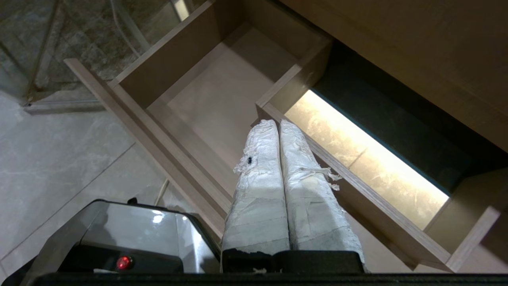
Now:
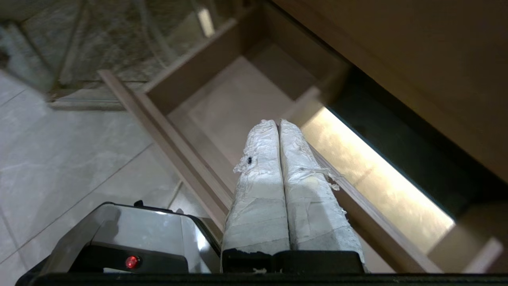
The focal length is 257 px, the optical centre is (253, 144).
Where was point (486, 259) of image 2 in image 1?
[484, 229]
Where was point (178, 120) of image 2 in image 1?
[158, 113]
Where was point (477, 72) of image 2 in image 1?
[462, 23]
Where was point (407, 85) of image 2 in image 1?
[390, 51]
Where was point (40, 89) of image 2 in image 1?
[14, 93]
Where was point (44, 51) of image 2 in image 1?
[17, 54]
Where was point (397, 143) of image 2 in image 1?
[386, 121]
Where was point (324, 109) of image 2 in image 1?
[308, 91]
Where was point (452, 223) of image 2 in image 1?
[447, 197]
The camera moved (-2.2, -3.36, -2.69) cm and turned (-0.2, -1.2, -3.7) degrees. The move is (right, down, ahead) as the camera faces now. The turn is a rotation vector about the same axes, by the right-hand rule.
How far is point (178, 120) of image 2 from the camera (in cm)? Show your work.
Match in image 1: (158, 113)
Lens distortion: small
Without the rotation = (158, 113) rotated by (0.2, 1.2, 3.7) degrees = (166, 106)
Shift in y = 106 - 120 = -14 px
Pixels from centre = 106 - 144 = -38 px
Depth = (focal length · move down - pixels from centre · move ahead) / shift = (257 · (-3.36) - (-38) · (-2.69)) / (-14) = (-863.52 - 102.22) / (-14) = -965.74 / (-14) = 69.0 cm
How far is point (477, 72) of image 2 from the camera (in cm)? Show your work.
Match in image 1: (462, 23)
Lens distortion: small
Without the rotation = (462, 23) rotated by (0.2, 1.2, 3.7) degrees = (479, 34)
Shift in y = 34 - 72 = -38 px
Pixels from centre = 34 - 144 = -110 px
Depth = (focal length · move down - pixels from centre · move ahead) / shift = (257 · (-3.36) - (-110) · (-2.69)) / (-38) = (-863.52 - 295.9) / (-38) = -1159.42 / (-38) = 30.5 cm
